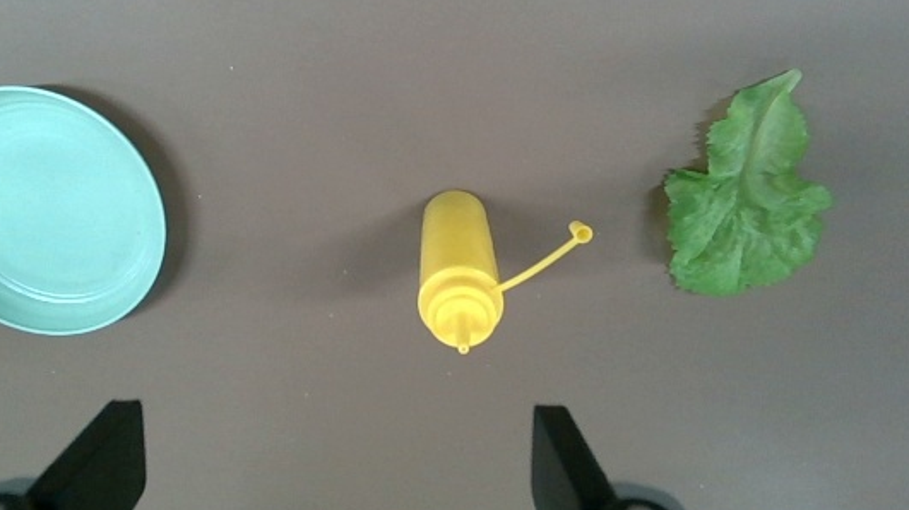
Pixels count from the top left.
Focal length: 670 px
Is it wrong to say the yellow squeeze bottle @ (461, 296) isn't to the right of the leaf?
no
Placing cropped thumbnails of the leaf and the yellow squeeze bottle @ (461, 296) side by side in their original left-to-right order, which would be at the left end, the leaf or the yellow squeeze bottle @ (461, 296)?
the yellow squeeze bottle
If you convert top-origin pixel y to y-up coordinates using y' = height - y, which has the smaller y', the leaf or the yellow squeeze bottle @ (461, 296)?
the yellow squeeze bottle
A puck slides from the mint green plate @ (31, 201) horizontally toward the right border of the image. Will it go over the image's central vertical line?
yes
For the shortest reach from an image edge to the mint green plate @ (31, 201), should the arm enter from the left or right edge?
left
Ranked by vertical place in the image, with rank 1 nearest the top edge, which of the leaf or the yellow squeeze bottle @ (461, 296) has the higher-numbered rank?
the yellow squeeze bottle
